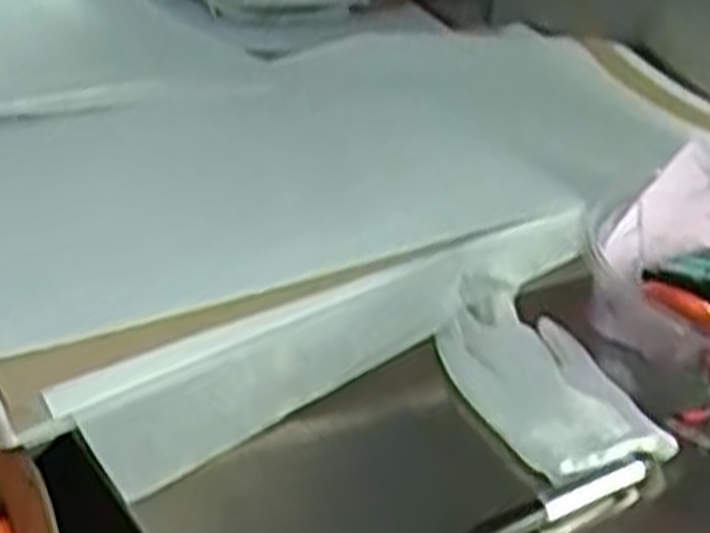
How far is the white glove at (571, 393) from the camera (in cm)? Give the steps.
Edges: (471, 274), (659, 461)
True size ≈ 15.4 cm
Size in pixels = sqrt((659 - 471)^2 + (461 - 274)^2) = 265 px
Focal length ≈ 1130 px
Depth = focal length * true size / size in pixels = 1130 * 15.4 / 265 = 65.7 cm
